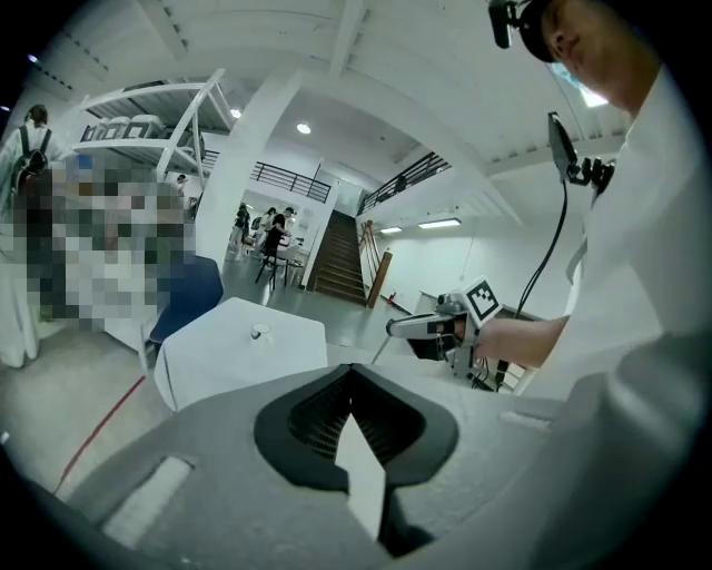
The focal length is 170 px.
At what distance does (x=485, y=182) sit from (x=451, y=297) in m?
2.563

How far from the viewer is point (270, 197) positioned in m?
5.962

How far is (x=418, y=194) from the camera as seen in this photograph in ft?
10.492

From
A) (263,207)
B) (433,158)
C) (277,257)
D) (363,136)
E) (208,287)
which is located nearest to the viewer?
(208,287)

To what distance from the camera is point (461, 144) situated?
1460mm

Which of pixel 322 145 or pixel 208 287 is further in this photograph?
pixel 322 145

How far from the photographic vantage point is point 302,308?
2431 millimetres

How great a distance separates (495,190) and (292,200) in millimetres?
6576

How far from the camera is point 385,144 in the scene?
553.0cm

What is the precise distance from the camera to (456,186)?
2.234 m

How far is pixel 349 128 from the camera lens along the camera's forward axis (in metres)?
5.026

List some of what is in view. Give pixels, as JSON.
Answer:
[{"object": "thin spoon", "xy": [383, 346]}]

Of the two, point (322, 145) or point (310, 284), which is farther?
point (322, 145)

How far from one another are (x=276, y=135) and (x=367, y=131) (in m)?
3.648

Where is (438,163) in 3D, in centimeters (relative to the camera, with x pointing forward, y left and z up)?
(289.2, -177.2, 253.6)

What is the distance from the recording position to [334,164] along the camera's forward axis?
5.874m

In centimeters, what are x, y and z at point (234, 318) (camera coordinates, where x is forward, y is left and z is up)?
(74.9, 62.6, -18.8)

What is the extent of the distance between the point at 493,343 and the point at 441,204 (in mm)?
3694
